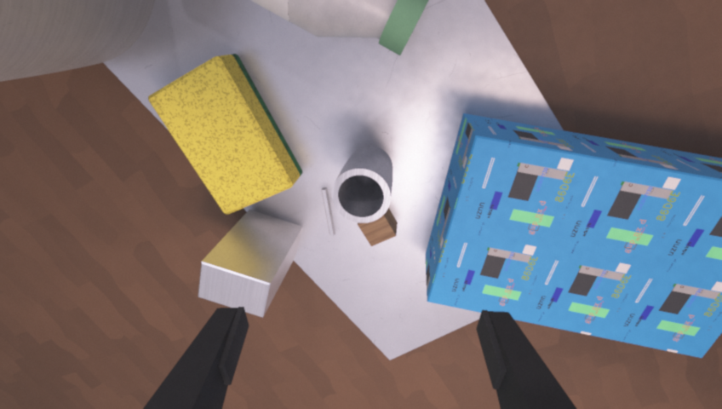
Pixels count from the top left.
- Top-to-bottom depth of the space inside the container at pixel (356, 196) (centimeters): 4.3
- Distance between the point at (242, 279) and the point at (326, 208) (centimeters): 7.8
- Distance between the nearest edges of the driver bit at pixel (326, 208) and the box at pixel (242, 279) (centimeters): 2.0
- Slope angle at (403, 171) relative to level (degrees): 0
